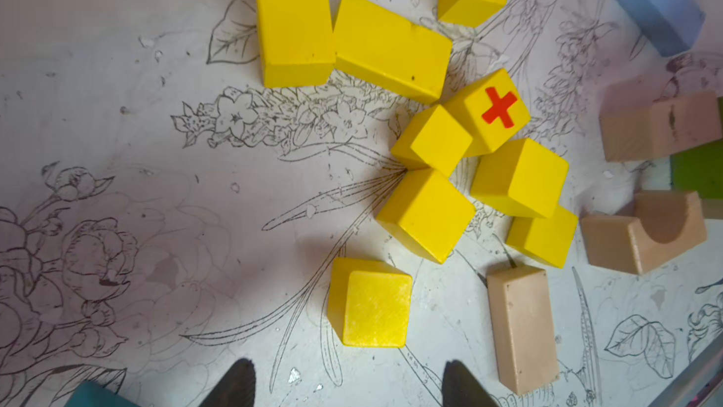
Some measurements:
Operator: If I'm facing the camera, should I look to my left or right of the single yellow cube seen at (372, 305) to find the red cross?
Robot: Left
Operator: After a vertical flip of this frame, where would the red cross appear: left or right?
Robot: Right
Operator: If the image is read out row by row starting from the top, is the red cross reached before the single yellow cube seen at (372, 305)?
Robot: Yes
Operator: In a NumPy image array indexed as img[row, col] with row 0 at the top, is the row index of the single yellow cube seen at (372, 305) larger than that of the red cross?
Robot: Yes
